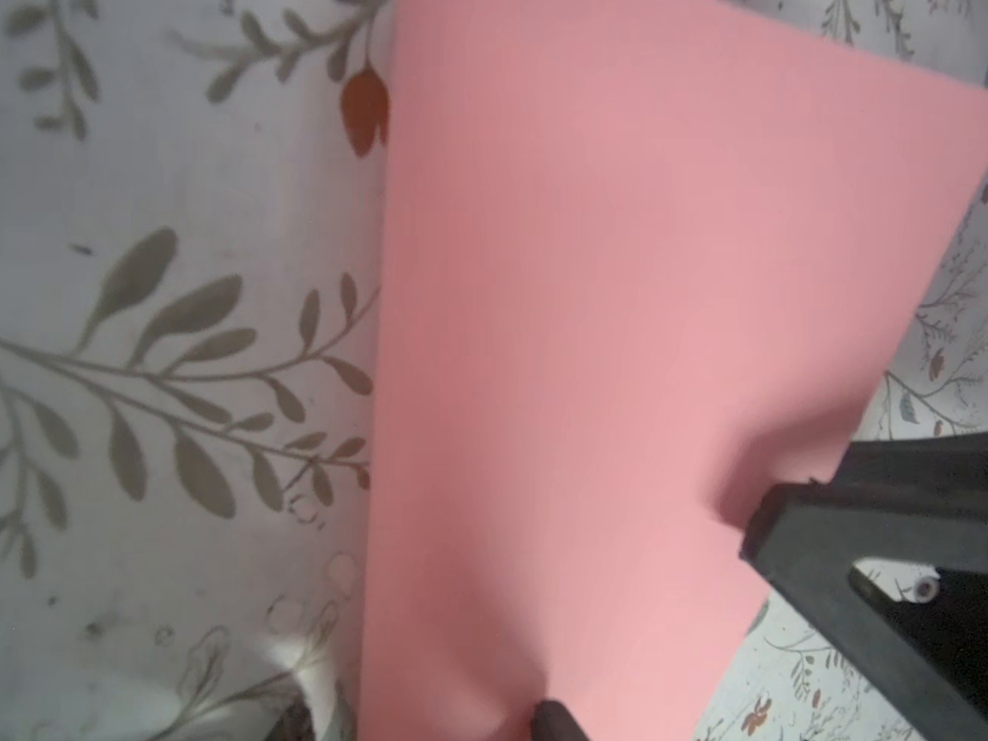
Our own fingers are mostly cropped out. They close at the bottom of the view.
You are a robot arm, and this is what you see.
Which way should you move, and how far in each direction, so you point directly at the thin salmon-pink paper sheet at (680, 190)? Right by 3.5cm, up by 8.6cm.
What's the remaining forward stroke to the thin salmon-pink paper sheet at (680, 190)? 1.4cm.
